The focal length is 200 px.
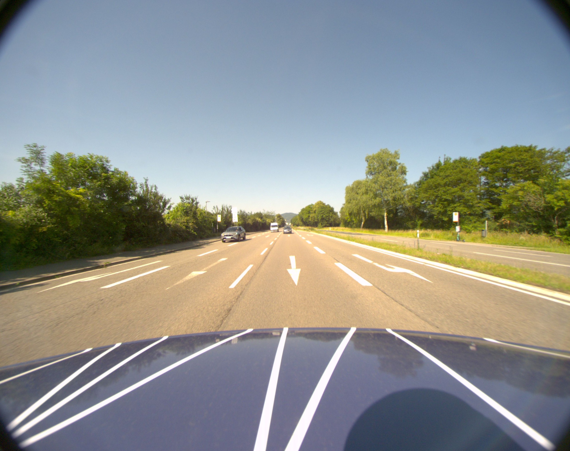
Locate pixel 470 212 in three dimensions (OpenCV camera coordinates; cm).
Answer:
(2850, -237, 3102)

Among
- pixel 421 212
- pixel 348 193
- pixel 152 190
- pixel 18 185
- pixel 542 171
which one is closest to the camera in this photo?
pixel 18 185

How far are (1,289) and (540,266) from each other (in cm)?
1970

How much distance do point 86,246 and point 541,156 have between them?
150 feet

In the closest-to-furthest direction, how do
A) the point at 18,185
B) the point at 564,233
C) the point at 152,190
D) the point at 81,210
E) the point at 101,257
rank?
the point at 18,185
the point at 81,210
the point at 101,257
the point at 152,190
the point at 564,233

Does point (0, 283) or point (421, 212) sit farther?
point (421, 212)

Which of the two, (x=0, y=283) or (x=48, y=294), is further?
(x=0, y=283)

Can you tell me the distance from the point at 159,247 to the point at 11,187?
7.92m

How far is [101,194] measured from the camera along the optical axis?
39.2 feet

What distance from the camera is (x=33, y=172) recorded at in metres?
9.31

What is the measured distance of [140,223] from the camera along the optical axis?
1523 cm

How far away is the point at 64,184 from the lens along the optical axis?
1105cm

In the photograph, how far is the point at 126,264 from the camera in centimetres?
1027

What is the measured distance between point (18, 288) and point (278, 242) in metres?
15.9

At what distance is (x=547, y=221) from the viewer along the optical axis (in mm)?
22406

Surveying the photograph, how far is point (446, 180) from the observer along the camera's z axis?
107 feet

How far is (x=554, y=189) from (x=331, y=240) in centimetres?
2400

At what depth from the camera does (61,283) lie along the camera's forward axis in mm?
6931

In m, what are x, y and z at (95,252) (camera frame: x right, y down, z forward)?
(-10.36, 1.34, 10.87)

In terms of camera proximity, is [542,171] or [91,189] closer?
[91,189]

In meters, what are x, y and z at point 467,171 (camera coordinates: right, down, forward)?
(28.87, -8.91, 31.87)

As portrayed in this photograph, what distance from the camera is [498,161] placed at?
96.3 ft

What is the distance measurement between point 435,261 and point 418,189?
4306cm
